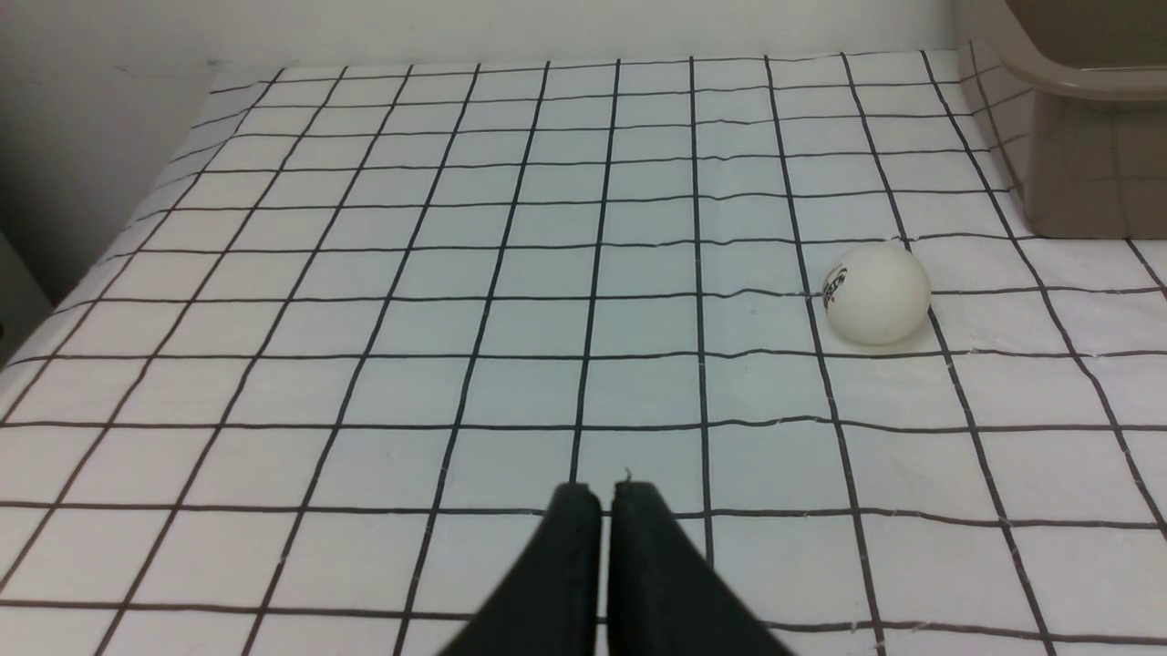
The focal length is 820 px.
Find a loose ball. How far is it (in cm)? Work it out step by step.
Pixel: (876, 292)
Edge pixels: (824, 308), (929, 280)
Size in the image = √((929 − 824)² + (308 − 280)²) = 109 px
Actual size ≈ 4.0 cm
Distance = focal length × actual size / size in the image = 820 × 4.0 / 109 = 30.1 cm
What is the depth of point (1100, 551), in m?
0.26
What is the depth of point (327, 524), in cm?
28.8
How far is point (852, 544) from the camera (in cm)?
26.5
